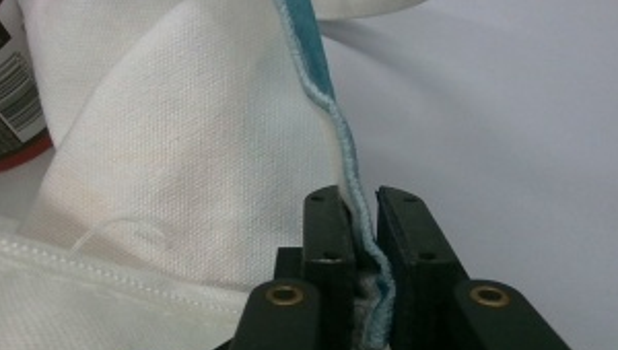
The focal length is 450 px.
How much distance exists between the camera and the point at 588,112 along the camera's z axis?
0.20 meters

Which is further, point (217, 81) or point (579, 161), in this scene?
point (579, 161)

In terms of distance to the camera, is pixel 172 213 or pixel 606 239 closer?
pixel 172 213

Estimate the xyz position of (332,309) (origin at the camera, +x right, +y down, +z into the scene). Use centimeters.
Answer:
(0.4, 2.3, 7.6)

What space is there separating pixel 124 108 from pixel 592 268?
0.536 ft

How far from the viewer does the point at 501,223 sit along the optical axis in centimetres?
16.7

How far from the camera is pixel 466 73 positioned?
0.677ft

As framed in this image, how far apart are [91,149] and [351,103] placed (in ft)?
0.38

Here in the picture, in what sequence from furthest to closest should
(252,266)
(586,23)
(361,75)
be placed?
(586,23), (361,75), (252,266)

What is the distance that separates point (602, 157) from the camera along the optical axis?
0.605 feet

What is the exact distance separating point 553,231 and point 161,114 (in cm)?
14.5

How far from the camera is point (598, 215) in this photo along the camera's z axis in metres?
0.17

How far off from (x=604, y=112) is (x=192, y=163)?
0.19 meters

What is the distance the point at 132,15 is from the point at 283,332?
10.0cm

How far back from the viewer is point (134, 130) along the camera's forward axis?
0.342ft

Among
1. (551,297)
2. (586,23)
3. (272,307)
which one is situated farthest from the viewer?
(586,23)

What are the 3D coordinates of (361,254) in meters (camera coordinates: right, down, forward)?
(0.011, 0.016, 0.090)

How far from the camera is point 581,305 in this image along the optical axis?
15.2 centimetres

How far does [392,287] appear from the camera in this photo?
0.08m

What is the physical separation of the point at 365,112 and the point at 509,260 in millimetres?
82

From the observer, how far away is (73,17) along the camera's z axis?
0.12m

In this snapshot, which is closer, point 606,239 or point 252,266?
point 252,266

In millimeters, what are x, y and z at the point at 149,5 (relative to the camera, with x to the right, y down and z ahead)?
(-43, -46, 124)
